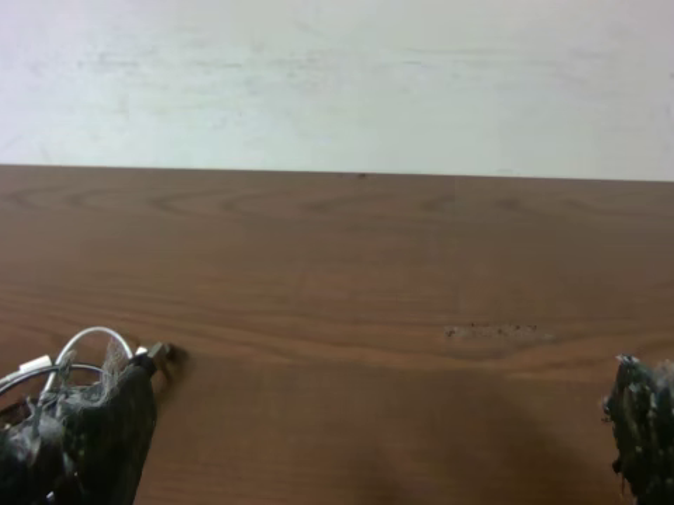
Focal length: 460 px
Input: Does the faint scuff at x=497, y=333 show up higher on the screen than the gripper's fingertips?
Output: yes
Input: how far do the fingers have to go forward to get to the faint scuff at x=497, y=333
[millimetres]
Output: 222 millimetres
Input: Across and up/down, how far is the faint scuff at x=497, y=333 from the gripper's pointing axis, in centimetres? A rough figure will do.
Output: right by 10 centimetres, then down by 13 centimetres
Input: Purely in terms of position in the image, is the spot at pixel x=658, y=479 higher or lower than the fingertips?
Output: lower
